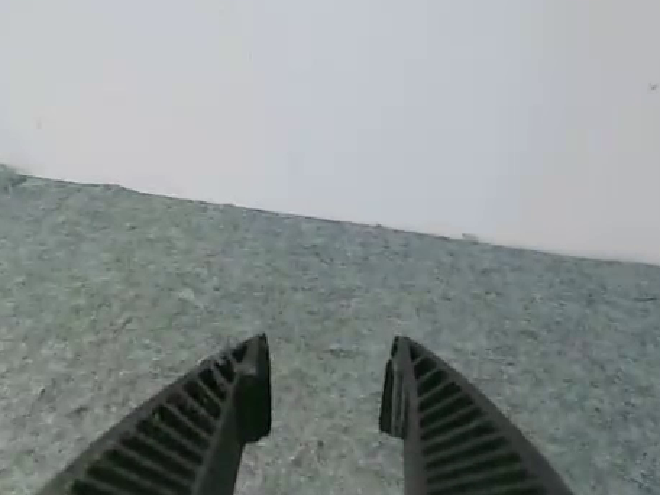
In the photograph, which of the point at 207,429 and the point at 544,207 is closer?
the point at 207,429

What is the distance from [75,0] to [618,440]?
1.421ft

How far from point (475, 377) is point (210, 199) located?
25.6cm

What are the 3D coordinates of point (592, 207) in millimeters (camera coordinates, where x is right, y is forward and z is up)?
(166, 414, 25)

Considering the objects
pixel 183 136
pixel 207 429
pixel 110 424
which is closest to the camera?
pixel 207 429

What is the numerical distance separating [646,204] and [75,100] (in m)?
0.412

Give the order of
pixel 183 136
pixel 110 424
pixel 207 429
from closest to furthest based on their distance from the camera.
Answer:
pixel 207 429 < pixel 110 424 < pixel 183 136

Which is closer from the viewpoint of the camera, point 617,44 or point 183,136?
point 617,44

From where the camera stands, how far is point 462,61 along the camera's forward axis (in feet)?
1.268

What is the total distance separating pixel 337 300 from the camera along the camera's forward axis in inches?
16.02

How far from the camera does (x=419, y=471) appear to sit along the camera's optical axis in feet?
0.311

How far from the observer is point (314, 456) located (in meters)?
0.318

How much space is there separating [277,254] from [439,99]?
0.490ft

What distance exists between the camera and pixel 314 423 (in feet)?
1.093

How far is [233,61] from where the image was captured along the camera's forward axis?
440 mm

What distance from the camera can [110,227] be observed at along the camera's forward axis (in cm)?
48.3

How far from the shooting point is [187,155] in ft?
1.631

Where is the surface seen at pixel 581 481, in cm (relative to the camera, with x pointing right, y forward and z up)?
(11.4, 30.4, -10.6)

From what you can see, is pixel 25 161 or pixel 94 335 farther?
pixel 25 161

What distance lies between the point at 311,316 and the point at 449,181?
0.429 ft

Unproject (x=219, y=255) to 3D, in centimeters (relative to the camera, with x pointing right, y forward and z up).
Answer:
(-7.7, 45.1, -0.5)

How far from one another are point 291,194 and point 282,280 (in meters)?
0.083

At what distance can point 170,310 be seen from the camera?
406 millimetres
